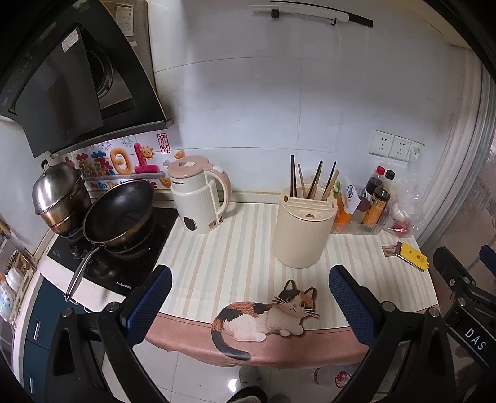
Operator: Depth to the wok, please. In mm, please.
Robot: Roughly 628 mm.
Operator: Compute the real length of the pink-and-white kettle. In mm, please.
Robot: That's around 262 mm.
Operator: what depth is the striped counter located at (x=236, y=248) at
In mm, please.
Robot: It's 602 mm away.
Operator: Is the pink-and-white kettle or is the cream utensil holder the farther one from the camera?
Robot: The pink-and-white kettle is farther.
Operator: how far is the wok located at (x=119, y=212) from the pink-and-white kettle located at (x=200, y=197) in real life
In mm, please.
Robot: roughly 375 mm
